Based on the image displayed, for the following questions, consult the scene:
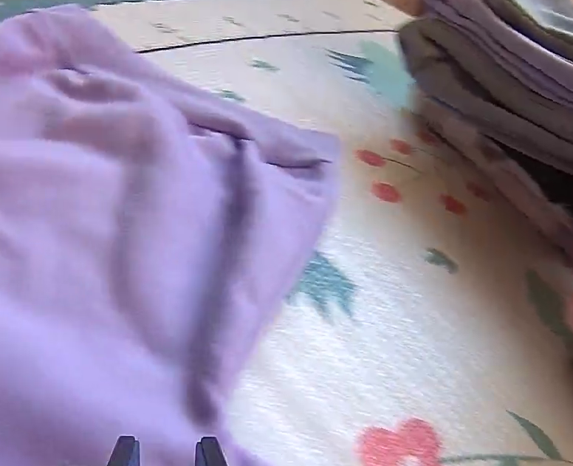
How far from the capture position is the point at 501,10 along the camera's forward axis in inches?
15.93

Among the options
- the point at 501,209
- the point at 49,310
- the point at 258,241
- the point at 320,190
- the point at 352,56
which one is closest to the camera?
the point at 49,310

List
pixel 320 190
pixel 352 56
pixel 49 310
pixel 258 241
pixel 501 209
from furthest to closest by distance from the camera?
pixel 352 56, pixel 501 209, pixel 320 190, pixel 258 241, pixel 49 310

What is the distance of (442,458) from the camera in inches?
9.89

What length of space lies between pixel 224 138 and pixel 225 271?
11.3 centimetres

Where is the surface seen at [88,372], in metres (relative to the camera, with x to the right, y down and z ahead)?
(-0.082, 0.058, 0.214)

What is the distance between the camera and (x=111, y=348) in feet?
0.746

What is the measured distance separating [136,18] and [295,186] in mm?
309

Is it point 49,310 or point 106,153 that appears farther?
point 106,153

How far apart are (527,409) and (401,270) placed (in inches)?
4.62

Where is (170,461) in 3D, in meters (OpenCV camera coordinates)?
(-0.043, 0.087, 0.193)

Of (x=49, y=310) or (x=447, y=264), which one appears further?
(x=447, y=264)

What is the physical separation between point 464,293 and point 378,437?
13.8 cm

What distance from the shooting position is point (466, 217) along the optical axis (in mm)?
420

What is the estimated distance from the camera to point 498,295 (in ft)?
1.190

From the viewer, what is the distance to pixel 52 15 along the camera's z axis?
15.07 inches

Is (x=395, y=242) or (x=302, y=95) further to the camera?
(x=302, y=95)

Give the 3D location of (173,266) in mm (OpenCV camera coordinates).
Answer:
(-57, 16, 272)

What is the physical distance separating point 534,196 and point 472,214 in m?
0.075

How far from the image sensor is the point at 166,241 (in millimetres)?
281

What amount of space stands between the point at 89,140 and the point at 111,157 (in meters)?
0.023

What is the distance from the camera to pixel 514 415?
0.287m

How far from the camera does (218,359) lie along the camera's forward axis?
9.29 inches
